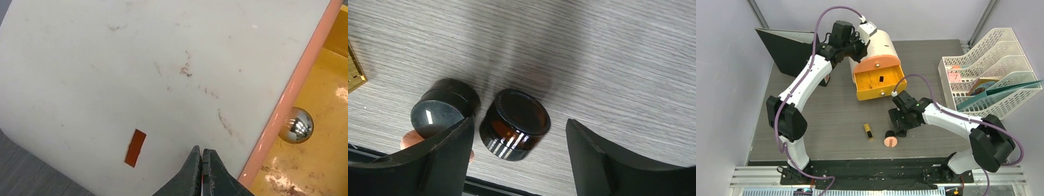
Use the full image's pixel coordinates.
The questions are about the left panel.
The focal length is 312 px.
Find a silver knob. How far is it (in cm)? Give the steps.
Position in the image: (299, 124)
Opposite edges: (291, 143), (306, 112)
Size in pixels = sqrt((306 - 291)**2 + (143 - 112)**2) = 34 px
Real size ~ 2.1 cm
Distance = focal length * real size / size in pixels = 312 * 2.1 / 34 = 19.3 cm
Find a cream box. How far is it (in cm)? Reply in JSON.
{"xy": [155, 41], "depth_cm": 14.8}
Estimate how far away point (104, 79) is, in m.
0.15
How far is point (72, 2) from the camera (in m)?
0.15
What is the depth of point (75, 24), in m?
0.15
